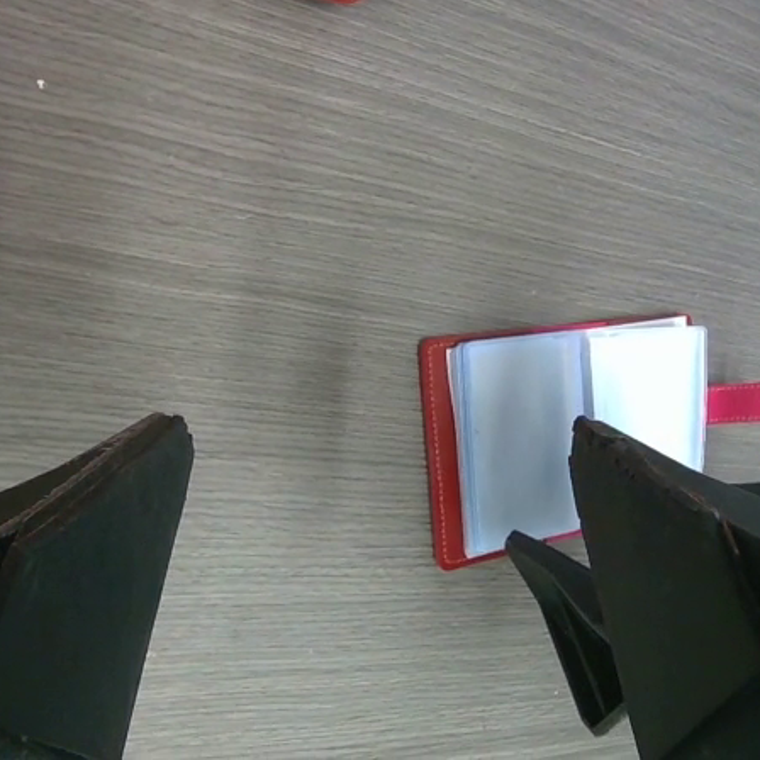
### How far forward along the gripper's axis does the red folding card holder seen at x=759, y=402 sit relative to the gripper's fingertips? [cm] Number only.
11.9

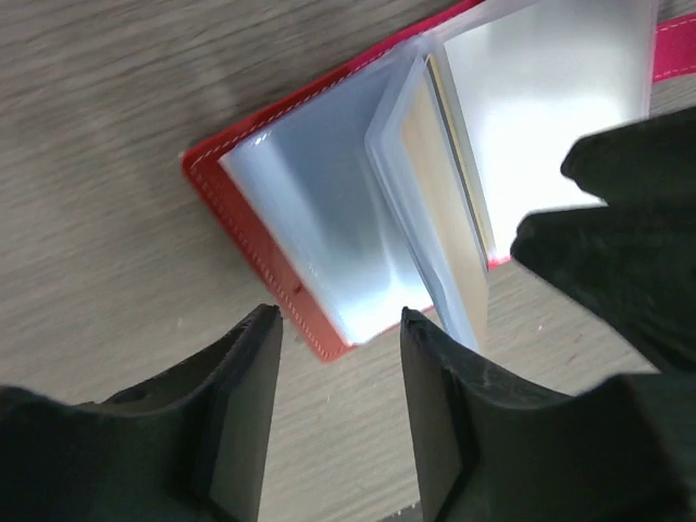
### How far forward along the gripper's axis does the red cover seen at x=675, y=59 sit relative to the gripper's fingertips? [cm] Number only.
7.8

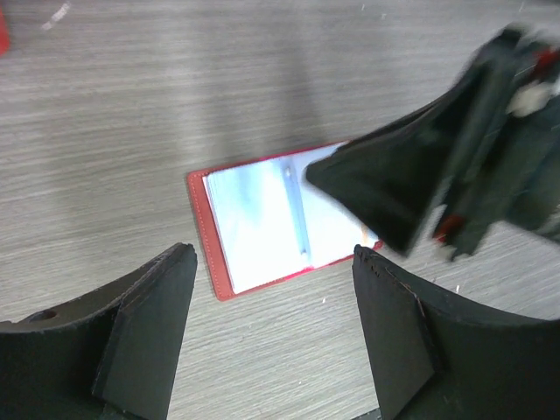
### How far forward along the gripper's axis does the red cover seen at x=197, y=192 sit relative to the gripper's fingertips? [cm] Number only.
9.8

